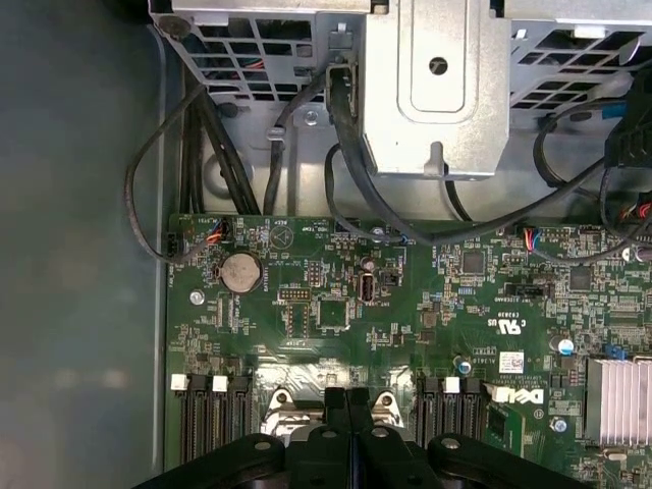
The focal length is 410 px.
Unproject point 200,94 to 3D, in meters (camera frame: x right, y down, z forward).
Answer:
(-0.064, -0.081, 0.210)

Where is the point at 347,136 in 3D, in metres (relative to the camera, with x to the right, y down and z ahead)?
(0.009, -0.040, 0.144)

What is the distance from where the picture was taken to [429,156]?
132mm

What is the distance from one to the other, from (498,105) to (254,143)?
0.458 ft

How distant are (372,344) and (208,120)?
5.87 inches

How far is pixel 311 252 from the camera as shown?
0.21 meters

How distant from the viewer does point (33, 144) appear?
0.361 ft

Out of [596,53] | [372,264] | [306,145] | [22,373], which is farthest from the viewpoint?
[306,145]

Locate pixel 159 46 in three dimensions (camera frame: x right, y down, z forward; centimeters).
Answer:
(-8.2, -10.1, 20.0)

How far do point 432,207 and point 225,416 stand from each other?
159mm

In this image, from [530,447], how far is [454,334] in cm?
7.4

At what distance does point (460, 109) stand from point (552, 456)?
0.638 feet

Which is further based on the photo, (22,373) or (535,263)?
(535,263)

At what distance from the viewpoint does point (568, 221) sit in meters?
0.23

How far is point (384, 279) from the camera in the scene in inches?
8.25

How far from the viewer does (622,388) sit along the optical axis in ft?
0.68

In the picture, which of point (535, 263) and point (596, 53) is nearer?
point (596, 53)

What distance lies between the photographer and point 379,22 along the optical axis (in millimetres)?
132

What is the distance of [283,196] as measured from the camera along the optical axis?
229 millimetres

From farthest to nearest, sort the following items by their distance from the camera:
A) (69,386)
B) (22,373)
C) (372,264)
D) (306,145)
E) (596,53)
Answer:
(306,145), (372,264), (596,53), (69,386), (22,373)

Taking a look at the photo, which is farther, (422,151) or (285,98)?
(285,98)

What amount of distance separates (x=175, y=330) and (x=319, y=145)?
5.03 inches

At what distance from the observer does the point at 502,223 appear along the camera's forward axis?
204 millimetres
